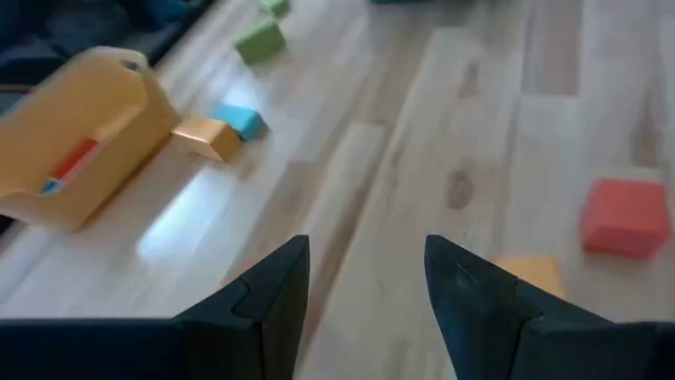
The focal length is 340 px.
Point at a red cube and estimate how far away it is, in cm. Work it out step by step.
Location: (627, 215)
Opposite edges: (624, 257), (628, 180)
Size in pixels = sqrt((628 - 624)^2 + (257 - 180)^2) = 77 px
Real size ≈ 4.2 cm
Depth = focal length * real size / size in pixels = 340 * 4.2 / 77 = 18.5 cm
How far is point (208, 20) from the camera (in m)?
0.559
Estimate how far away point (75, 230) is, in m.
0.351
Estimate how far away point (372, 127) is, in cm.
30.7
